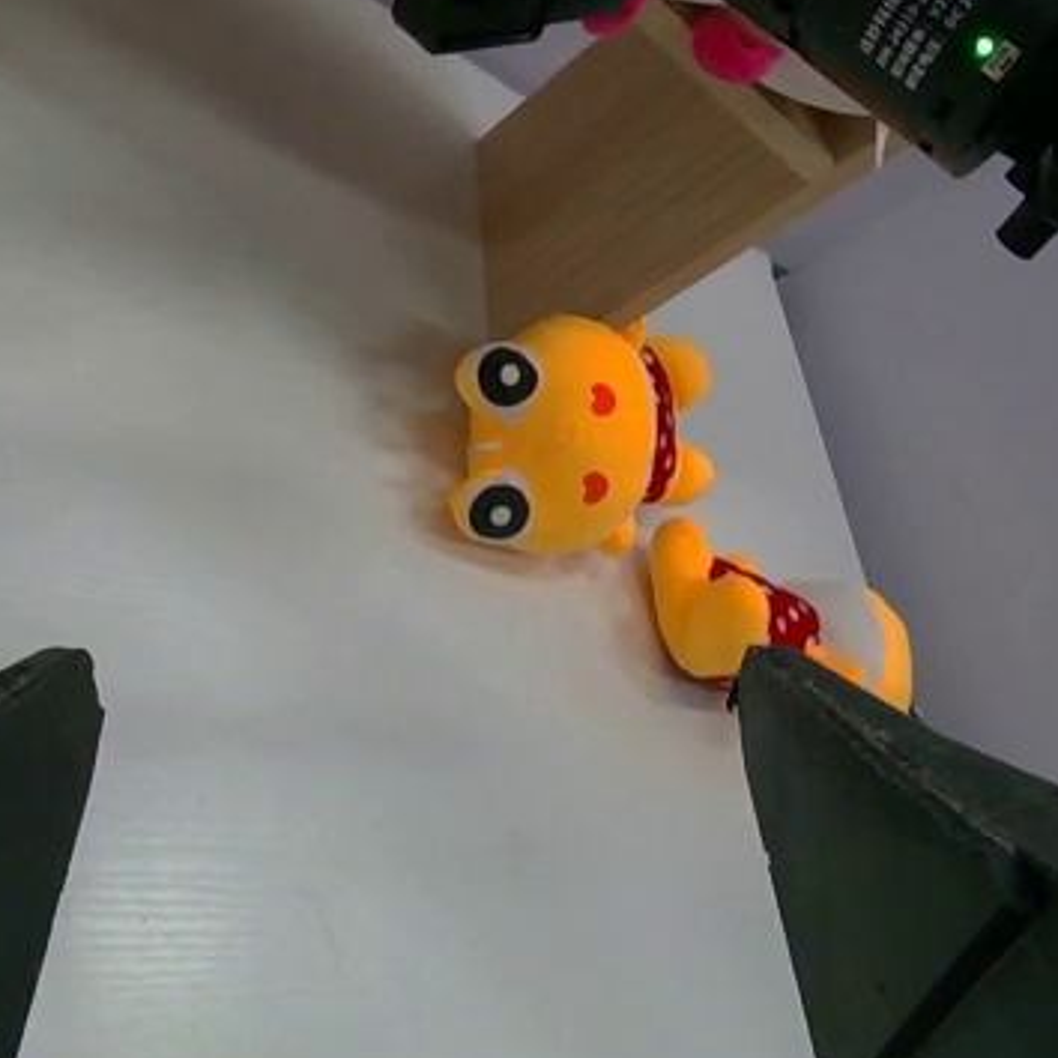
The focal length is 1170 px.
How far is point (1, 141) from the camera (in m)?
0.463
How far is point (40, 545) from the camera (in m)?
0.407
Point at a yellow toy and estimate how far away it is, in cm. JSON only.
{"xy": [578, 404], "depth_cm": 53.8}
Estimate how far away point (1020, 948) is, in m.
0.077
